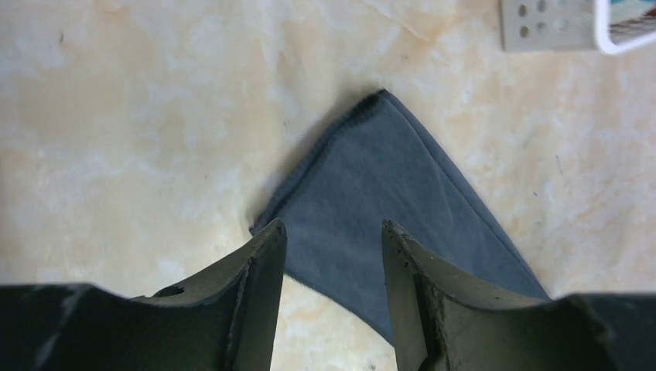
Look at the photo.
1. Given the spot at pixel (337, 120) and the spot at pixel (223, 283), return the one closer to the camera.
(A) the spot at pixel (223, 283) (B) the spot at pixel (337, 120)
A
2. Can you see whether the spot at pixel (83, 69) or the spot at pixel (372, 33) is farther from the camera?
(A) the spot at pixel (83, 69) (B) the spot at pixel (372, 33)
B
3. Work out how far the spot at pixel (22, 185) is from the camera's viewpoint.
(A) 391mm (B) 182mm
B
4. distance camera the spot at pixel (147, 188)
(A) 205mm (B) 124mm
A
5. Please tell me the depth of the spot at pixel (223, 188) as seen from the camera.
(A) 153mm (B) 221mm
B
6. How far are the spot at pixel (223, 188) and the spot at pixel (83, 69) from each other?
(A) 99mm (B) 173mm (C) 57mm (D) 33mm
A
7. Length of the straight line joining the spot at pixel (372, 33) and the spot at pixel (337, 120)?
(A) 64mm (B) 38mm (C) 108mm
A
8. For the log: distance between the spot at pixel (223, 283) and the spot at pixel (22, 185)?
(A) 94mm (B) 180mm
B
